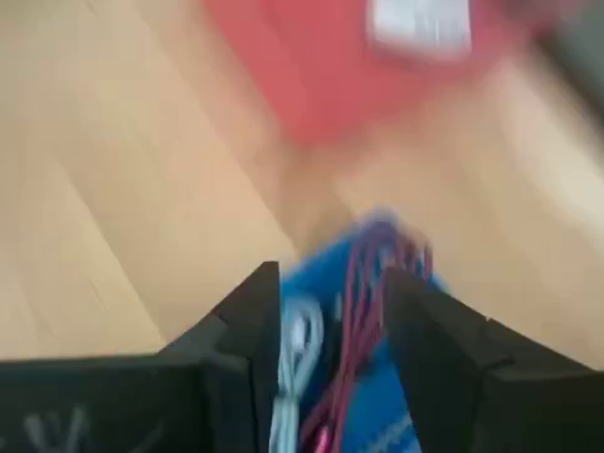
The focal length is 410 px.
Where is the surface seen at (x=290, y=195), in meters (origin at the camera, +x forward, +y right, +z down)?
(0.271, -0.008, -0.021)

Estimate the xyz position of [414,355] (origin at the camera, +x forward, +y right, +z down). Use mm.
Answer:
(84, 23, 26)

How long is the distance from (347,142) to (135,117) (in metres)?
0.145

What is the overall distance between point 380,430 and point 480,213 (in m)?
0.173

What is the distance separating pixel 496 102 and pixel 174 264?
28.6 centimetres

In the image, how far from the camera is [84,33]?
27.1 centimetres

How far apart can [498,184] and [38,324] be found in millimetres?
321

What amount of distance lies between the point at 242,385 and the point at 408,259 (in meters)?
0.162

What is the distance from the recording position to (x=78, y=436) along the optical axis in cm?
3.6

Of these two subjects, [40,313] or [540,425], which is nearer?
[540,425]

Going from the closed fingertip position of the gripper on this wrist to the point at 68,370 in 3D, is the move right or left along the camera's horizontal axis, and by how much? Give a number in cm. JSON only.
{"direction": "left", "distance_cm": 3.0}

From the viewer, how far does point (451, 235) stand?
11.44 inches

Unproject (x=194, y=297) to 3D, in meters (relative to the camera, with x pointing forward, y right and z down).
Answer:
(0.237, -0.063, 0.041)

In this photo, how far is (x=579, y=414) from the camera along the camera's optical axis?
0.043m

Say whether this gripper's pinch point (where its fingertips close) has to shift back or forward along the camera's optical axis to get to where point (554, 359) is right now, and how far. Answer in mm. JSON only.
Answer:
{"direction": "back", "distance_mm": 47}

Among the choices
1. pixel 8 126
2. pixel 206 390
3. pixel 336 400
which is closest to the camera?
pixel 206 390

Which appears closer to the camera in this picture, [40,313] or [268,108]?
[40,313]

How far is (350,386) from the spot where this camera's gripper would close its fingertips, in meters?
0.111

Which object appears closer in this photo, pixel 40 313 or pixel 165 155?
pixel 40 313

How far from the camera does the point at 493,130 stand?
1.080ft

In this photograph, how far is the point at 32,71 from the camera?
0.255 meters

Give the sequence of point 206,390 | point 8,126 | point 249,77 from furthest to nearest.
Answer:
point 249,77
point 8,126
point 206,390

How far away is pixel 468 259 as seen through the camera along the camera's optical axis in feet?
0.944

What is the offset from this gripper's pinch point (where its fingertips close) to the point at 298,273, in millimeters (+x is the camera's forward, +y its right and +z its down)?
(91, -11, 6)

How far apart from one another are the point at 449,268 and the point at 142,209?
20.6cm

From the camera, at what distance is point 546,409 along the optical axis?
0.157 feet

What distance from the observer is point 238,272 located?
248mm
